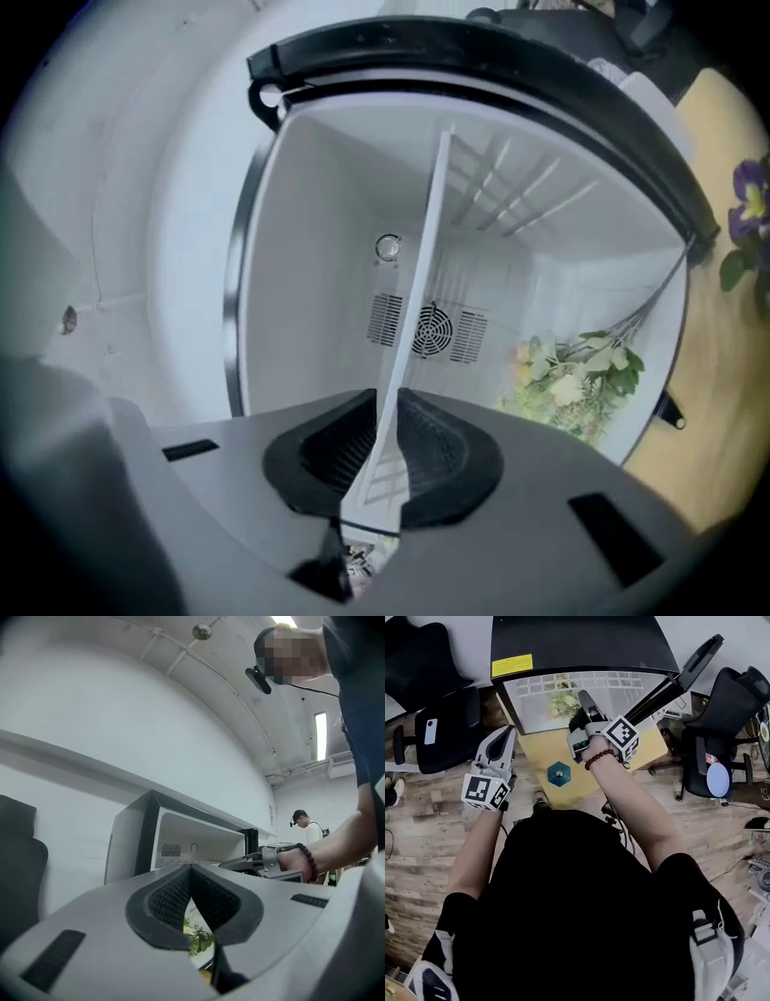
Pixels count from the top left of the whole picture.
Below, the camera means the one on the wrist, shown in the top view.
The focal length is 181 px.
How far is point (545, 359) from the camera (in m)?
0.174
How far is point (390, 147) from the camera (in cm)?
12.2
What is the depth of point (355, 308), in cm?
30.1
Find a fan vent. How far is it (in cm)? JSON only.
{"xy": [430, 329], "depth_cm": 29.7}
